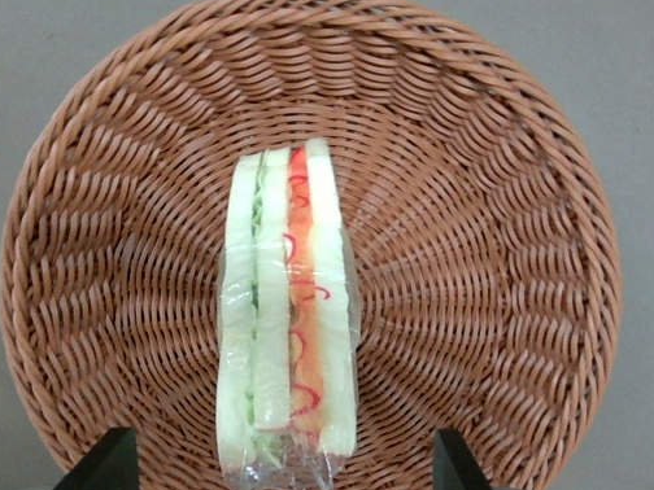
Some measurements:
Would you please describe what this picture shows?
A sandwich in clear plastic wrap lies in a round woven wicker basket on a grey surface, with two dark gripper fingertips at the bottom edge.
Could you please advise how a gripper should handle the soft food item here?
Gently, without squeezing it hard
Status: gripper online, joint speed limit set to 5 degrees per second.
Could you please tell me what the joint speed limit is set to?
5 degrees per second
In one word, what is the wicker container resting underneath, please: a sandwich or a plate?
Sandwich
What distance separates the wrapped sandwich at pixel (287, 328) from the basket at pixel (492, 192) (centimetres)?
14.1 cm
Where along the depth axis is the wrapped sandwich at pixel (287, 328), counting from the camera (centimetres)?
18.3 cm
